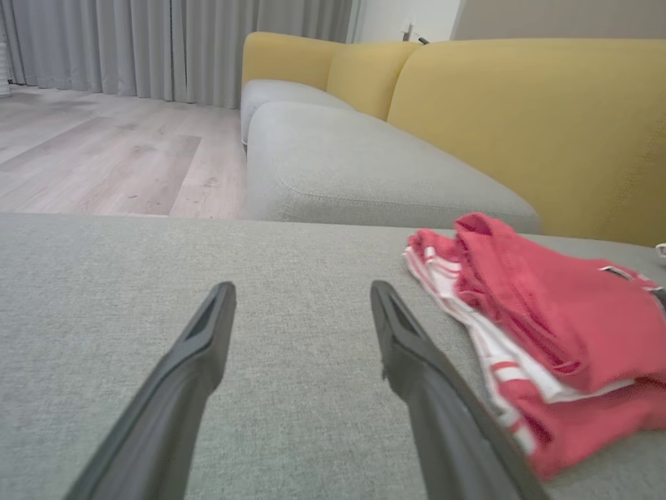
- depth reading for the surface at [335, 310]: 22 cm
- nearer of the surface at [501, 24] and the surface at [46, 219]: the surface at [46, 219]
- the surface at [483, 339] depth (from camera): 20 cm
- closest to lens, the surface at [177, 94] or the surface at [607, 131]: the surface at [607, 131]
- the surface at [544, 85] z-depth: 79 cm
